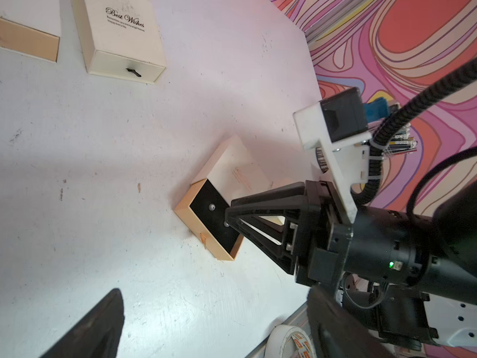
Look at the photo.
Tell me whether the hand should shift up or down, as the wrist camera sees it, to point at the box seen at column 117, row 26.

up

Is the box seen at column 117, row 26 left or right of the gripper, and by how much? Use mm. A rough figure will do.

left by 96 millimeters

how much further does the gripper need to advance to be level with the box seen at column 117, row 26
Use mm. A rough figure will do.

192 millimeters

